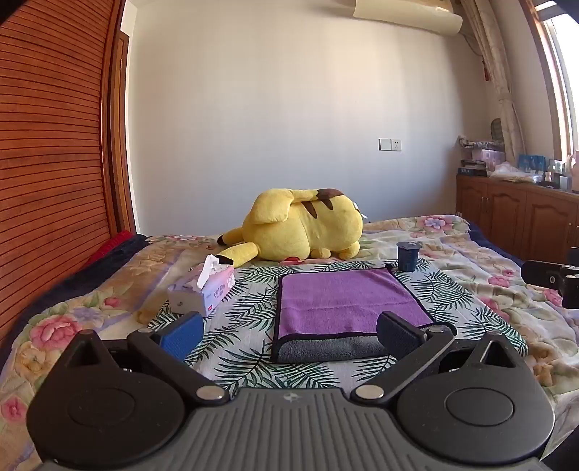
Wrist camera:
Question: Compared with 0.1 m, is the yellow plush toy at (x=300, y=226) wider? Answer yes or no.
Answer: Yes

Question: Relative position in the image: is the tissue box at (x=204, y=290) right or left of the dark blue cup at (x=408, y=255)?
Answer: Left

Question: From the purple towel at (x=344, y=302) to the dark blue cup at (x=408, y=255): what is the 3D move in camera-relative left/right, up/down and forward/back?
Answer: Right 0.188 m; up 0.088 m; forward 0.122 m

Question: In the wrist camera's frame, what's the left/right, up/down and forward/back translation from the yellow plush toy at (x=300, y=226) to the purple towel at (x=344, y=302)?
Answer: Right 0.077 m; down 0.173 m; back 0.300 m

Question: Does moving the yellow plush toy at (x=300, y=226) to where the tissue box at (x=204, y=290) is mean moving it farther from the camera or closer to the camera?
Answer: Closer

